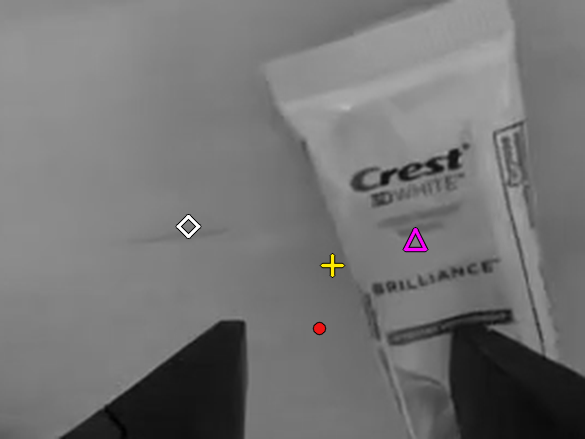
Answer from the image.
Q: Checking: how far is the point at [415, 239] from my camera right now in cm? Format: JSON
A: {"estimate_cm": 10.8}
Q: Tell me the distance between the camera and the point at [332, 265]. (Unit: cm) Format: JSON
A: {"estimate_cm": 13.4}
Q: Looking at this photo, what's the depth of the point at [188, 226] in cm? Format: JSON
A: {"estimate_cm": 13.5}
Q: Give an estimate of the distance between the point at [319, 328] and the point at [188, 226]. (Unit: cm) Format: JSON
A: {"estimate_cm": 3.3}
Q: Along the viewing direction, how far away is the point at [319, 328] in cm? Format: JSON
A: {"estimate_cm": 13.9}
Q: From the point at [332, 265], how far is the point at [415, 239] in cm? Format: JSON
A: {"estimate_cm": 2.8}
